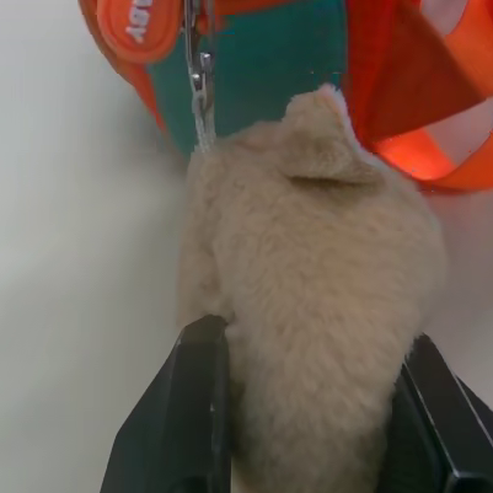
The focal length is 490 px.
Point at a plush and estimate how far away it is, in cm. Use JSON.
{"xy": [312, 246], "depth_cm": 7.7}
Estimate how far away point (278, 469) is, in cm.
7.3
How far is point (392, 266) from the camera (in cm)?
7.7
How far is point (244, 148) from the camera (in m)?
0.09
